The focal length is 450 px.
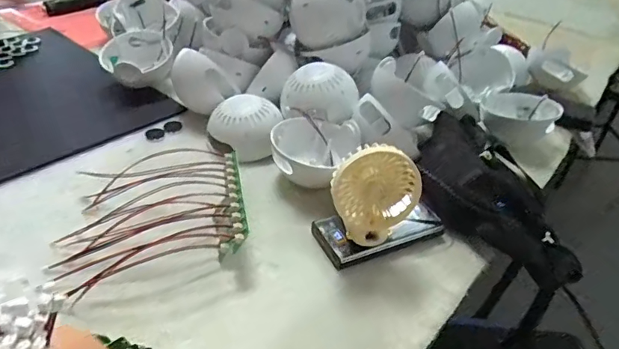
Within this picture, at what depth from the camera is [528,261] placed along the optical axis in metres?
0.551

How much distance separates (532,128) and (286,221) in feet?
1.328

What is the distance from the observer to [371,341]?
1.399ft

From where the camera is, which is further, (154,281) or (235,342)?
(154,281)

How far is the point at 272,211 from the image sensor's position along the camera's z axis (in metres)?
0.550

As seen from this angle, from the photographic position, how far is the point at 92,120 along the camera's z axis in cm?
68.3

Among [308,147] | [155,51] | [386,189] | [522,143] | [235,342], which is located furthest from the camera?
[155,51]

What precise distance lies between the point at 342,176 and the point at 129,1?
0.610 m

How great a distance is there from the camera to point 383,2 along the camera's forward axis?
2.544 ft

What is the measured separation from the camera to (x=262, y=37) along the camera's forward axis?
66.8cm

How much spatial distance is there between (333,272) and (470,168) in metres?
0.222

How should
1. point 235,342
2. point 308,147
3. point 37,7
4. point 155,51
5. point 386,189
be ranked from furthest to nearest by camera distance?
1. point 37,7
2. point 155,51
3. point 308,147
4. point 386,189
5. point 235,342

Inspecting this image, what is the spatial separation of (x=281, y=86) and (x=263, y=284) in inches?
12.61

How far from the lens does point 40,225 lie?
493mm

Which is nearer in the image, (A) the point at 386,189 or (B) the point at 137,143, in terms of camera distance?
(A) the point at 386,189

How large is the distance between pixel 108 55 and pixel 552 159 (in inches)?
29.30

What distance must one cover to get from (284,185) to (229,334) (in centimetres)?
22.2

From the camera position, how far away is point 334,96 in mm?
611

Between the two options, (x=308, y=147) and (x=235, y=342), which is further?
(x=308, y=147)

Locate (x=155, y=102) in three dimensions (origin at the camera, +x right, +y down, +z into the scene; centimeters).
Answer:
(-25.0, -11.5, 72.9)

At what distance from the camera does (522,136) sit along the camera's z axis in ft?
2.251

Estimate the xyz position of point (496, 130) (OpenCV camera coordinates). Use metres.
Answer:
(0.295, -0.069, 0.708)

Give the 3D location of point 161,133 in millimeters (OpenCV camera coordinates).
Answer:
(-220, -60, 667)
